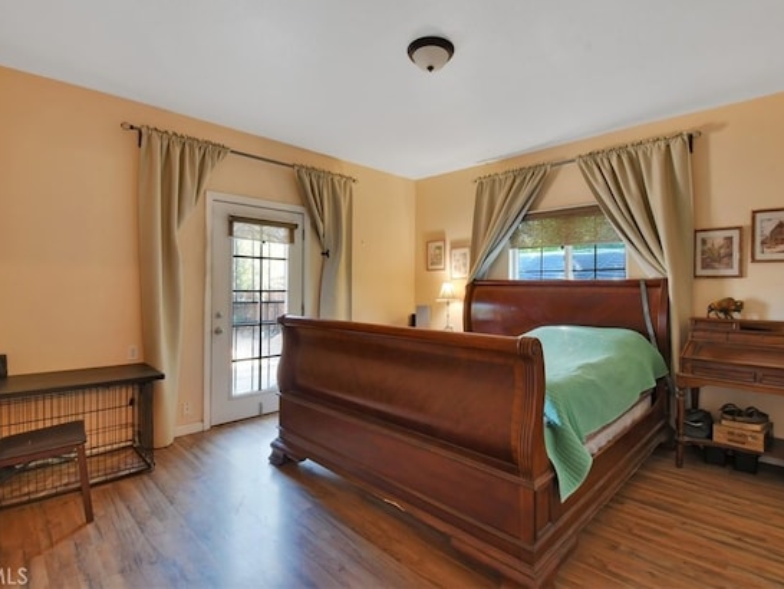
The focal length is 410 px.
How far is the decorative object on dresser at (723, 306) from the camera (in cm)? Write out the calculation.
Opposite edges: (707, 305), (742, 310)
Actual size ≈ 27.3 cm
Size in the image = √((742 − 707)² + (310 − 305)²) = 35 px
Depth = focal length × actual size ÷ size in the image = 410 × 27.3 ÷ 35 = 319.8 cm
